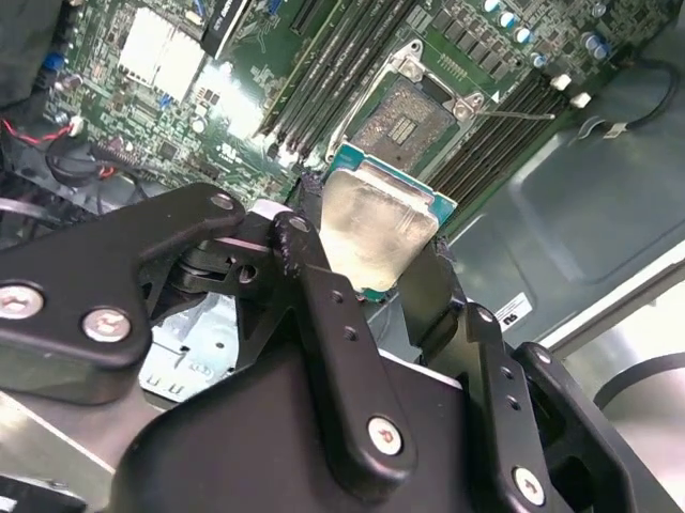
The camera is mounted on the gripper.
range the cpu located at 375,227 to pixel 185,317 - 238 mm
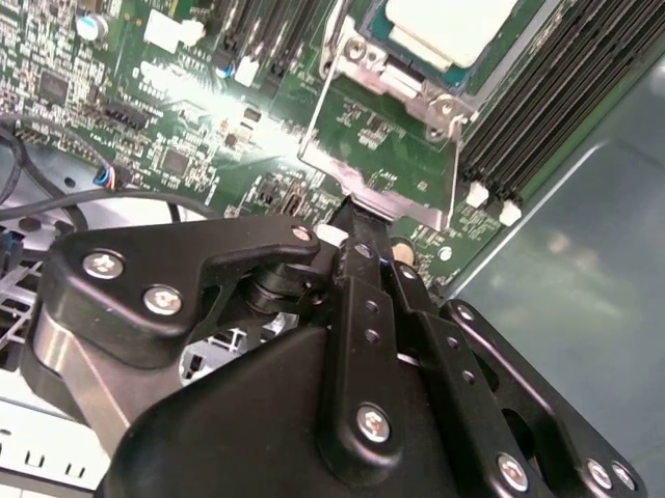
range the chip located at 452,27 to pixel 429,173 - 66 mm
